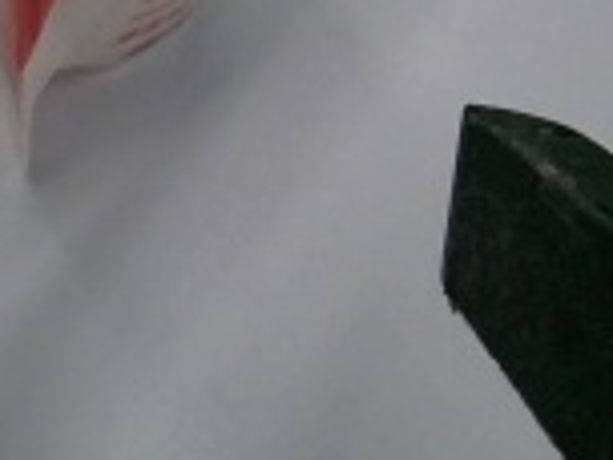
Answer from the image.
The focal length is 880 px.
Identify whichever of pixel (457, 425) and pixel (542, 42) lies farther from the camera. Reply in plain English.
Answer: Pixel (542, 42) is more distant.
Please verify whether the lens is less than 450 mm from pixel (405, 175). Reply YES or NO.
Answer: YES.
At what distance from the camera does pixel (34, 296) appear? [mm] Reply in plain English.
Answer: It's roughly 164 mm from the lens.
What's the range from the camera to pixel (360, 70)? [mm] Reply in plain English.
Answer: That's 221 mm.
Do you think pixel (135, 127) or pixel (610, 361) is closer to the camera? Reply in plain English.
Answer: Should be pixel (610, 361).
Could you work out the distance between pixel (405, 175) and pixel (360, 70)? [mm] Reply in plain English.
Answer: The distance is about 28 mm.
